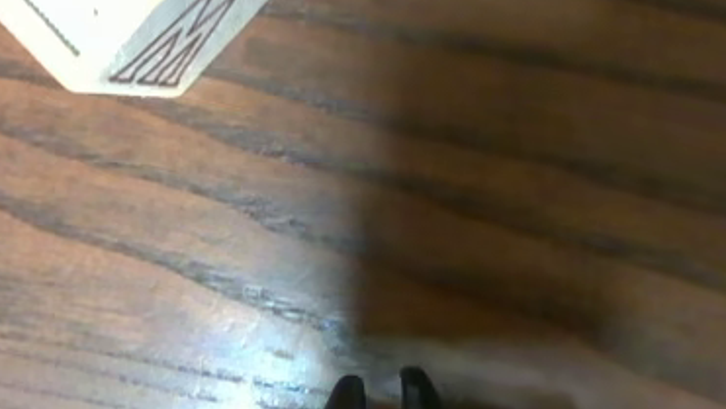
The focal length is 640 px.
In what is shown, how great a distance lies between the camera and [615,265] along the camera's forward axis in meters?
0.104

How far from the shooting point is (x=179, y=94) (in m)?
0.112

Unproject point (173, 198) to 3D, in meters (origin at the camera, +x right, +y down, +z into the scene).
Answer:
(-0.034, -0.001, 0.115)

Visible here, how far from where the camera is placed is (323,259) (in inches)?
4.41

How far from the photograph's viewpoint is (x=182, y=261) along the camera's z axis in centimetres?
11.6

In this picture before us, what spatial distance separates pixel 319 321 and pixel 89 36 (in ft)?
0.197

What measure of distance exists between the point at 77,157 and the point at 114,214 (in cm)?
1.3

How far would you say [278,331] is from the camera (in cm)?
11.5

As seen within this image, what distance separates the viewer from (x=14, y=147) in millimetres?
118

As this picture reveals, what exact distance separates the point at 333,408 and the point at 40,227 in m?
0.072

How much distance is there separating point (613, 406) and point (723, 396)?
1.7cm

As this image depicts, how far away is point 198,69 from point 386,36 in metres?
0.032

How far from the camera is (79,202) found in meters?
0.118

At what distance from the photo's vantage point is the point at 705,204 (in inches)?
3.98

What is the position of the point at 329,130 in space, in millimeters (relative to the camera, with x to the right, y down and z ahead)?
(-6, -13, 109)

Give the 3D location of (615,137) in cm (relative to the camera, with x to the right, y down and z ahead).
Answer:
(4.1, -1.1, 10.2)

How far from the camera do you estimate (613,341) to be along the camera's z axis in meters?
0.106

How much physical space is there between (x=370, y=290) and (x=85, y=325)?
56 millimetres
